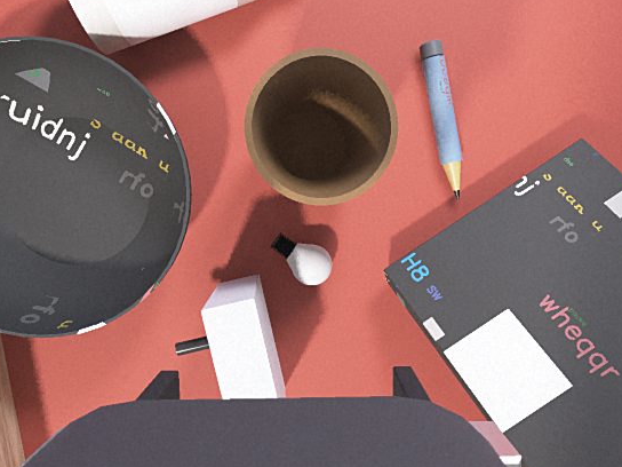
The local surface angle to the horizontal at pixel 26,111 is 33°.
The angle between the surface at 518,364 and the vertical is 58°.
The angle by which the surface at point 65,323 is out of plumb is 15°.
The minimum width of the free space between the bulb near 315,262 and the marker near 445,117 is 86 mm.
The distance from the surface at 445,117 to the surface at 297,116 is 88 mm.
